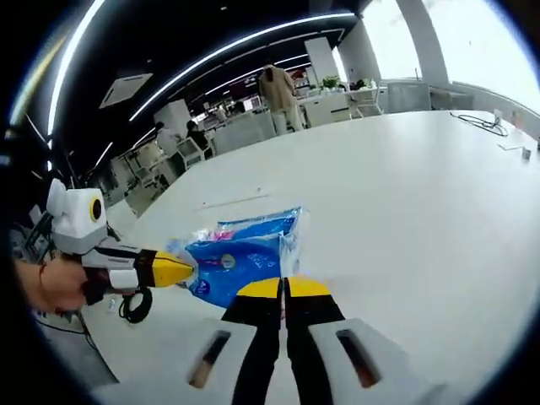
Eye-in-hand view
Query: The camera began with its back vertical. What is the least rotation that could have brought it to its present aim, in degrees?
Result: about 31 deg
